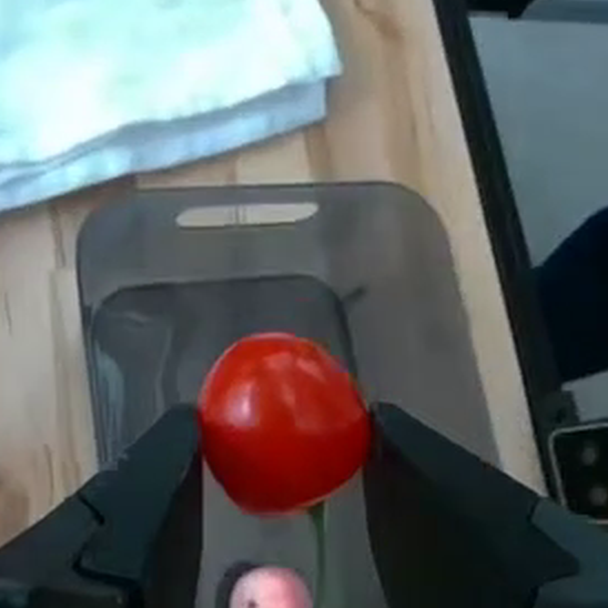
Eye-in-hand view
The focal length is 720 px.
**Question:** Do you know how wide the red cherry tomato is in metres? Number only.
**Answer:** 0.024

